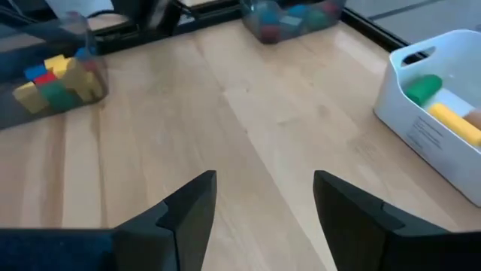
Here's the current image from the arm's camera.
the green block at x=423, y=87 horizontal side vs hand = Right
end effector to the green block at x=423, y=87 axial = 226 mm
